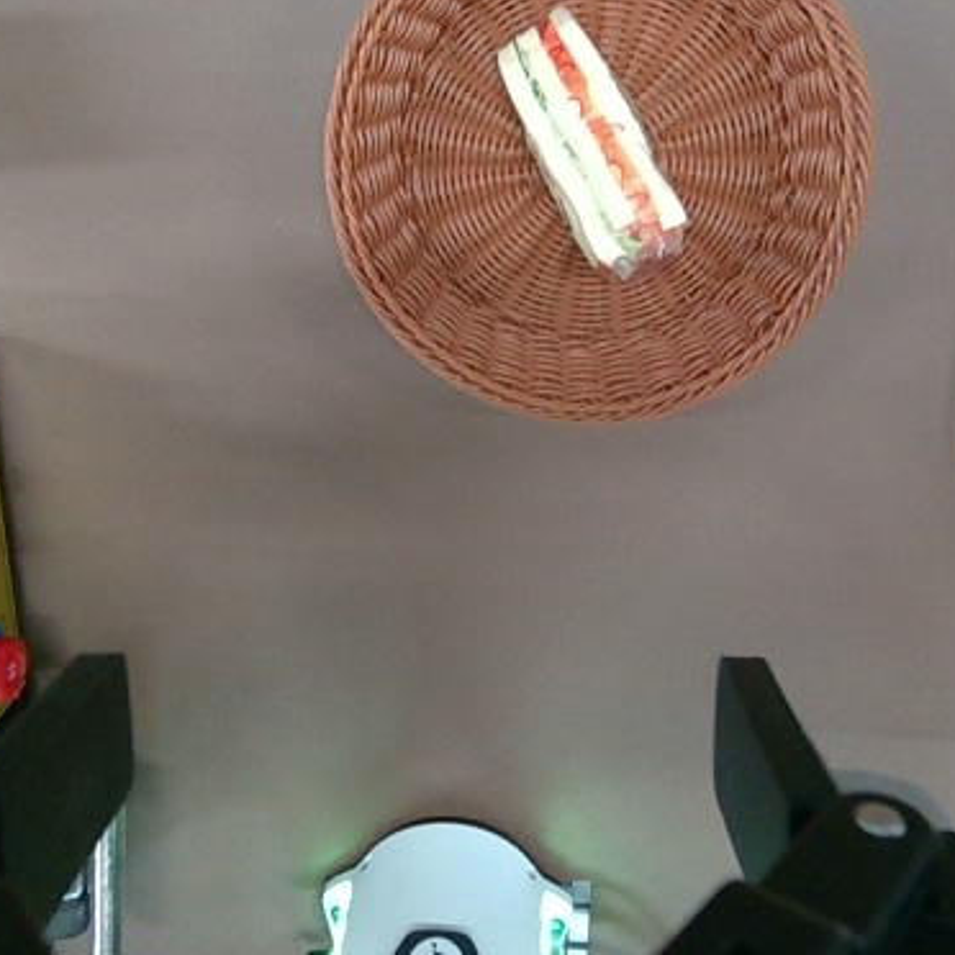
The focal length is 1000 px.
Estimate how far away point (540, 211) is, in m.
0.586
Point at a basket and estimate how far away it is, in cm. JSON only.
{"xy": [424, 265], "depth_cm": 59.1}
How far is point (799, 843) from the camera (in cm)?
10.2
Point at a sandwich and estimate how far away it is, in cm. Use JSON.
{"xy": [594, 145], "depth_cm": 48.6}
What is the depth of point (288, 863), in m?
0.755
